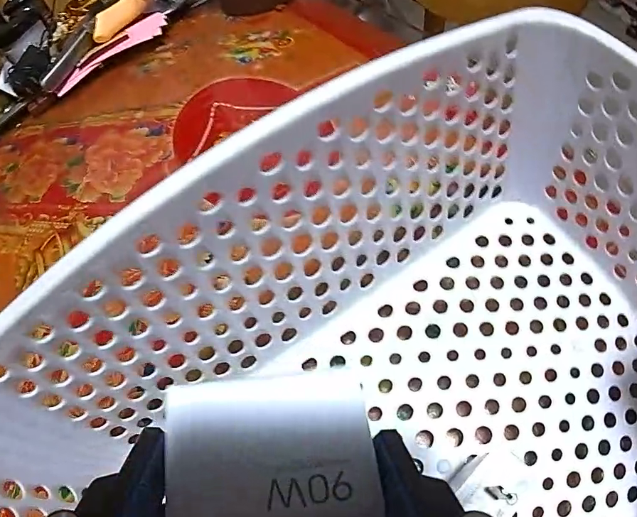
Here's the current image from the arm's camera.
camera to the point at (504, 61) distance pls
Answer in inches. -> 6.4
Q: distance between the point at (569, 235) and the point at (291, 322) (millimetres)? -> 168
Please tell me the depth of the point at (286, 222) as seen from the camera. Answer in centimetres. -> 16.0
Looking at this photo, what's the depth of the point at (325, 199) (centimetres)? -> 16.4
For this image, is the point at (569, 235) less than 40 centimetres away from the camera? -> yes
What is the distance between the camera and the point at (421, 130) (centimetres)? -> 16.7
